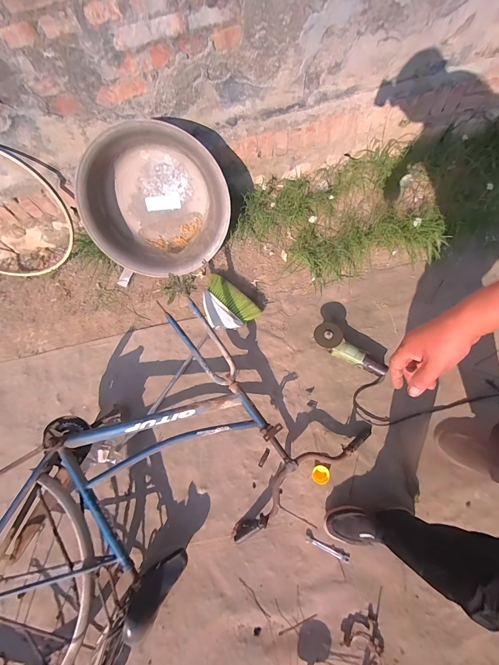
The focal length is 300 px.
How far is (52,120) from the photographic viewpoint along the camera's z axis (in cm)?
108.1

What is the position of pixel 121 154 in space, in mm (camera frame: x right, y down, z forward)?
(-507, -707, 1202)

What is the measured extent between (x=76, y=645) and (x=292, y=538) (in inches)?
25.19

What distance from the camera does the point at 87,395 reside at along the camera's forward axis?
1188mm

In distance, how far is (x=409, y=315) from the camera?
3.726 ft

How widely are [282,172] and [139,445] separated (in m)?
1.389

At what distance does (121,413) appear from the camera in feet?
3.549

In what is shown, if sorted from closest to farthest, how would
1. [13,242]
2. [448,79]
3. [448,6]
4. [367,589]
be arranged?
[367,589] < [448,6] < [448,79] < [13,242]

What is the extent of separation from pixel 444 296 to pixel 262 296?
2.288 ft

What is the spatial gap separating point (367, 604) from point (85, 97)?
6.053 ft

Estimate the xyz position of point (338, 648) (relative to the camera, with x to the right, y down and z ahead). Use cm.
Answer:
(24.7, 87.6, 84.0)

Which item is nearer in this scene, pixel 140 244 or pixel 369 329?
pixel 369 329

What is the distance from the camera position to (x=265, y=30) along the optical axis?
1006 millimetres

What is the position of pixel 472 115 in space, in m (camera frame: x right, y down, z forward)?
(0.982, -0.957, 1.334)

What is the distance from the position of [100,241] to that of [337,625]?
1.537 meters

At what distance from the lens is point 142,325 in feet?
4.236

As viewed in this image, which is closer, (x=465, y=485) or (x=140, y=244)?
(x=465, y=485)

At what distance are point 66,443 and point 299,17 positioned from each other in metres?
1.565

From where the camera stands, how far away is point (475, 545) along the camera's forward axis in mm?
538

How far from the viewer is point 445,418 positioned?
1.014m

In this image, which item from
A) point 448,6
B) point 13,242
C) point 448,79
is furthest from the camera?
point 13,242

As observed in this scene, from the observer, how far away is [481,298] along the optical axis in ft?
1.192

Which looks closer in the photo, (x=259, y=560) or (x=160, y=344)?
(x=259, y=560)
